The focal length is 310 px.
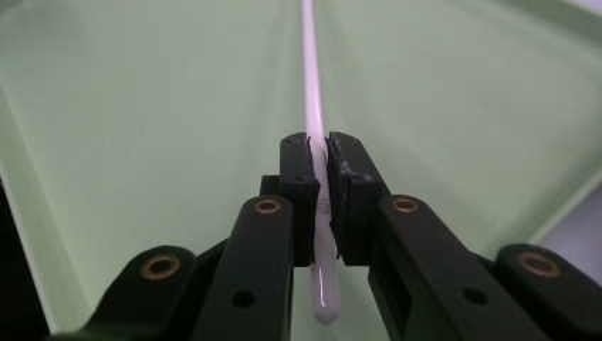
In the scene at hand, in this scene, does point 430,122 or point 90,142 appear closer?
point 430,122

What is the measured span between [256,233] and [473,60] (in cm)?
13.8

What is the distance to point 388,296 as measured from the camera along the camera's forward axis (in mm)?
72

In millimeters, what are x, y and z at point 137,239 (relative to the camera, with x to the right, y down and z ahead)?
(-78, 33, 147)

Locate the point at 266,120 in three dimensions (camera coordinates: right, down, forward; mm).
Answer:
(-17, -26, 158)

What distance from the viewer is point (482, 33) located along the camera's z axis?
15.1 cm

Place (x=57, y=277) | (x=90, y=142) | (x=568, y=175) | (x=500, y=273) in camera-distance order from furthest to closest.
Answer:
(x=90, y=142) → (x=57, y=277) → (x=568, y=175) → (x=500, y=273)

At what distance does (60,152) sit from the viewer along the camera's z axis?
0.18m

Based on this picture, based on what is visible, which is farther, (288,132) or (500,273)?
(288,132)

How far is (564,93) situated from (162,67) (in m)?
0.21

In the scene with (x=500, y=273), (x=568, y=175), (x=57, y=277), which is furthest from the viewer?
(x=57, y=277)

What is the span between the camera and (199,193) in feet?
0.49

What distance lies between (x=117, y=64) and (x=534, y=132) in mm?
238

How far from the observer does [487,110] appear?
0.440ft

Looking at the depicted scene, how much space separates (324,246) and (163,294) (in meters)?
0.05

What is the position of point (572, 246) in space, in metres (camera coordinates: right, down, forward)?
(0.099, 0.028, 0.111)

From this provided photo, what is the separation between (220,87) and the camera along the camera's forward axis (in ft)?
0.57

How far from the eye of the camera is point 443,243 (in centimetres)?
6.3

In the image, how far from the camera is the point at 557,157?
0.12 m

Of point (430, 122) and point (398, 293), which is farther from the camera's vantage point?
point (430, 122)

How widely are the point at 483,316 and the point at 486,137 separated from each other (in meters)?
0.10

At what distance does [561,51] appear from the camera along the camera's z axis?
0.14 meters

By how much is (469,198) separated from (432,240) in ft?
0.23
